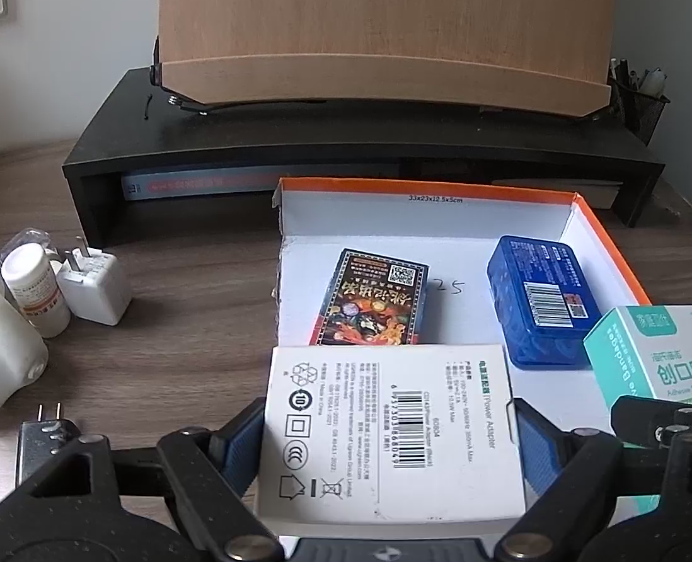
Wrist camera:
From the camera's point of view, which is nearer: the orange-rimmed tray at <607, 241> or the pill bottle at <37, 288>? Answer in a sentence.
The nearer one is the pill bottle.
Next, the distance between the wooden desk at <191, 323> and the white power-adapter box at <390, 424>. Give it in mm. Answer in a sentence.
The distance is about 192 millimeters.
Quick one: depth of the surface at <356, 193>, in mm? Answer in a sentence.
It's roughly 322 millimeters from the lens.
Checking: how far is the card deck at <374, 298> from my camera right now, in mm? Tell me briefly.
Somewhere near 276 millimeters.
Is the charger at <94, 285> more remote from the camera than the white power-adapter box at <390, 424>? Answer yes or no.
yes
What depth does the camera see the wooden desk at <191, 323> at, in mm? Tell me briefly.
Approximately 284 millimeters.
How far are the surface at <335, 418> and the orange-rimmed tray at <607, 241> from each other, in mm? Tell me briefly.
About 256 millimeters apart.
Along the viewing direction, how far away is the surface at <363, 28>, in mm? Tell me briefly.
Somewhere near 321 millimeters.
